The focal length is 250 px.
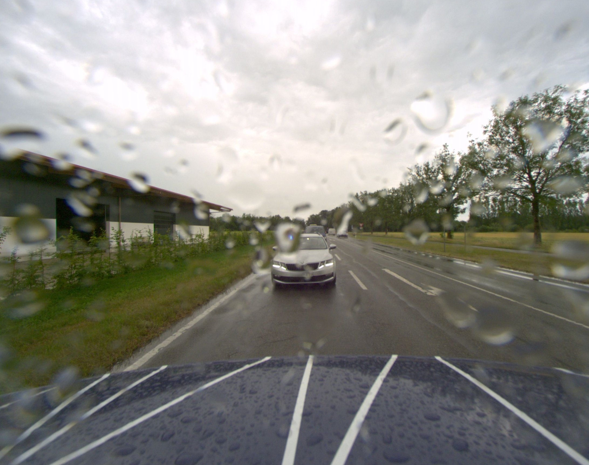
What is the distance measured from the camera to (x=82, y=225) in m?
51.7

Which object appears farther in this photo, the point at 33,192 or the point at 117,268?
the point at 33,192

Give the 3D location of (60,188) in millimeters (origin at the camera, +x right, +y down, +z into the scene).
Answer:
(-21827, -4085, 24798)

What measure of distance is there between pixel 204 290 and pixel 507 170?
24.8 meters

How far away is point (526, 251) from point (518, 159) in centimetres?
871

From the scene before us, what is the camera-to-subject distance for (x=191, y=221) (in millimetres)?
49716

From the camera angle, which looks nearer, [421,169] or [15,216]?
[15,216]

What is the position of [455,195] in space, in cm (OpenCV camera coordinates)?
(2150, -488, 3119)

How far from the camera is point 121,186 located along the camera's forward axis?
30.8 m

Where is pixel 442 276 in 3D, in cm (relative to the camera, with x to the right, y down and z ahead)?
(504, 151, 793)

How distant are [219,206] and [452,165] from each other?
4044 cm

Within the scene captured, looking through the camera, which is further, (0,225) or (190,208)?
(190,208)

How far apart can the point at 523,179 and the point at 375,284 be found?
19713 mm

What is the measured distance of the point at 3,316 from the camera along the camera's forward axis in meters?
5.98

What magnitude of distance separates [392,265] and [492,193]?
51.9 ft

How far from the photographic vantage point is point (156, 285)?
9678 millimetres

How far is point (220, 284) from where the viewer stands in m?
7.32

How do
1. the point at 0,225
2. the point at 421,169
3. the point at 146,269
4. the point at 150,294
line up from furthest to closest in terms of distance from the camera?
1. the point at 421,169
2. the point at 0,225
3. the point at 146,269
4. the point at 150,294

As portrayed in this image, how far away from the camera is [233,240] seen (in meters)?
23.5

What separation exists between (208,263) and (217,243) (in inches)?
182

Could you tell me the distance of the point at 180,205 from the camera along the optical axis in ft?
151

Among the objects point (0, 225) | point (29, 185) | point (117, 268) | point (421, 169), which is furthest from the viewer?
point (421, 169)

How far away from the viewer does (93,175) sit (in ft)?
77.3
